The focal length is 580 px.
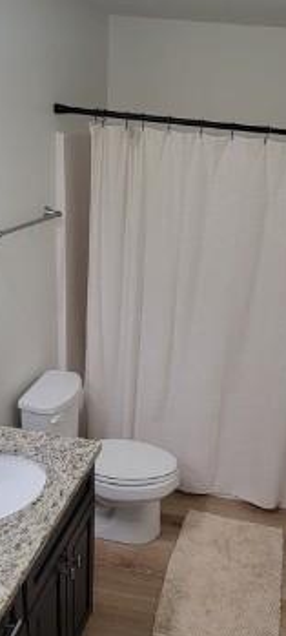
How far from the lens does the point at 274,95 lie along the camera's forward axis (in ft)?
9.59

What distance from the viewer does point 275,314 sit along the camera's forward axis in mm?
2609

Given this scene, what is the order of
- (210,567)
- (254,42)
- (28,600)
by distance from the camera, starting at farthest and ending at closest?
(254,42)
(210,567)
(28,600)

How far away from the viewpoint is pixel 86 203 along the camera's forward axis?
2.93 meters

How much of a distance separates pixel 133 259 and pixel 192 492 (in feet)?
4.10

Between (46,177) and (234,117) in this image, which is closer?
(46,177)

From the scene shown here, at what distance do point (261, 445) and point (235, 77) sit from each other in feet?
5.90

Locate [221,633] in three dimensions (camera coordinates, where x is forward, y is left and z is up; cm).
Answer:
(209, -30, -123)

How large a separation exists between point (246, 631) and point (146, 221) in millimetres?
1781

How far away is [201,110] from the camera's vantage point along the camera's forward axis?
120 inches

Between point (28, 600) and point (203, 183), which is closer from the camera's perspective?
point (28, 600)

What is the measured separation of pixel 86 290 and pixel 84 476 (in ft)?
4.67

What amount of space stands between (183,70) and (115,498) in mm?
2074

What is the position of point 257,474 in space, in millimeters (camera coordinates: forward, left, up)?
(2826, -586, -807)

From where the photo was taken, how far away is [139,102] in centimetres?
313

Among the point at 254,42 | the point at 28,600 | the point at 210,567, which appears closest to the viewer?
the point at 28,600

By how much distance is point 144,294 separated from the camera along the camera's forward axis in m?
2.74

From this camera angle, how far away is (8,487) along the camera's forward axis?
5.85 feet

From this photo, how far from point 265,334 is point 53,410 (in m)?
1.02

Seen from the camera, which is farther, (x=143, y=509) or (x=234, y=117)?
(x=234, y=117)

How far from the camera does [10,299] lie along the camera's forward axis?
7.45 feet

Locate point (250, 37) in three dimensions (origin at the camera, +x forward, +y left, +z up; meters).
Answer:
(2.87, -0.51, 1.29)

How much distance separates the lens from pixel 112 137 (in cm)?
261
